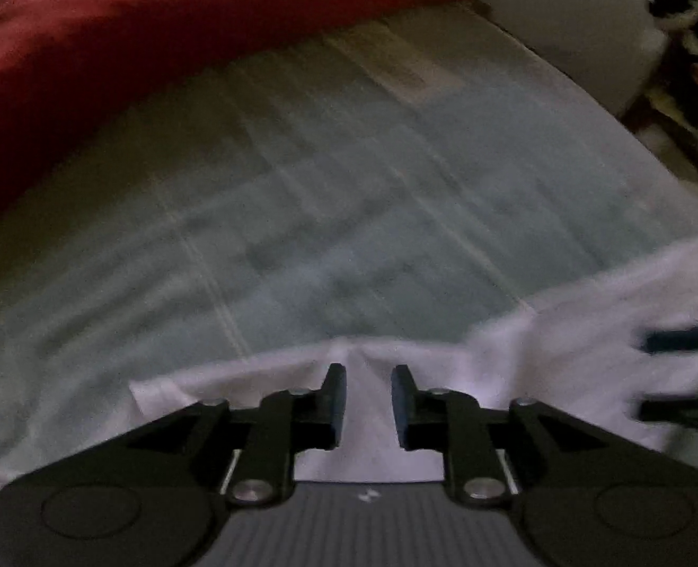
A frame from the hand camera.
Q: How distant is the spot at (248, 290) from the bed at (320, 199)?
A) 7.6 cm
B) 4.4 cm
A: A
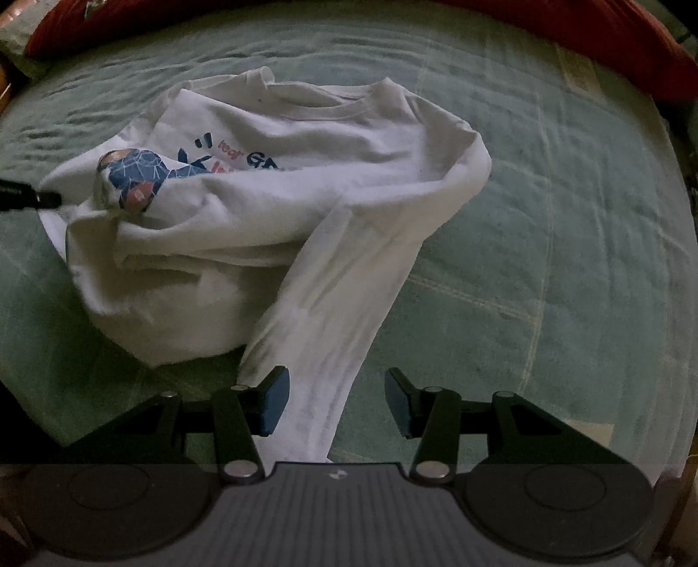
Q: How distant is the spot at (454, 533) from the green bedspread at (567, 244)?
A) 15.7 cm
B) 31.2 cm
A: B
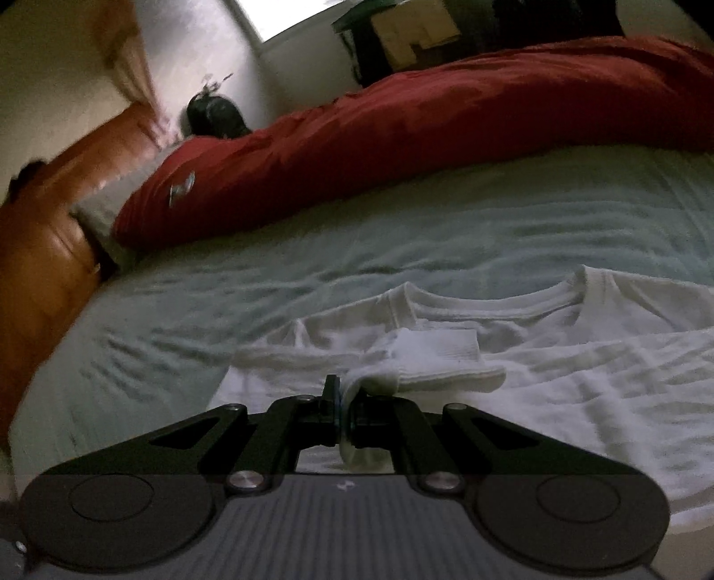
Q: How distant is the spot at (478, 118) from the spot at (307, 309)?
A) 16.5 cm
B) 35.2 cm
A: B
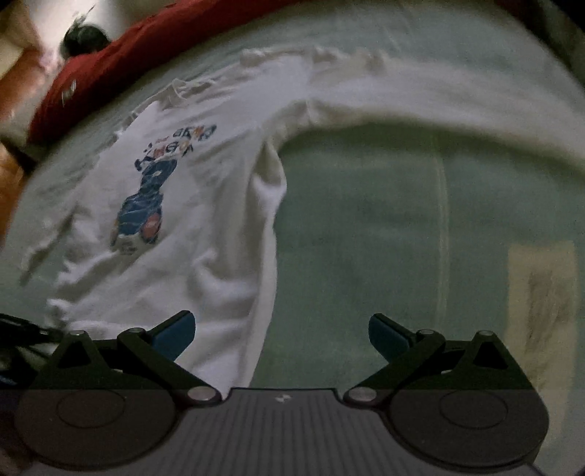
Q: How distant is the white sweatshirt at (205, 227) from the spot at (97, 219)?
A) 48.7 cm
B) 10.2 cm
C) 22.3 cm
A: C
